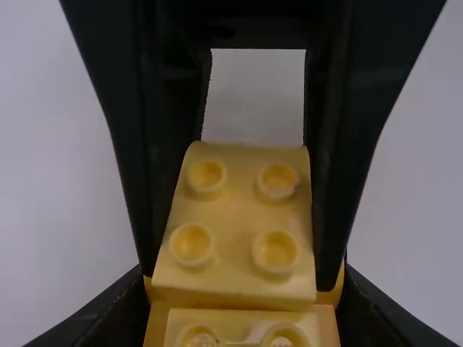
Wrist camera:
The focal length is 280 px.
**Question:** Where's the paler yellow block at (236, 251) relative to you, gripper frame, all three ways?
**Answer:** 0.1 centimetres to the left; 3.1 centimetres up; 2.1 centimetres back

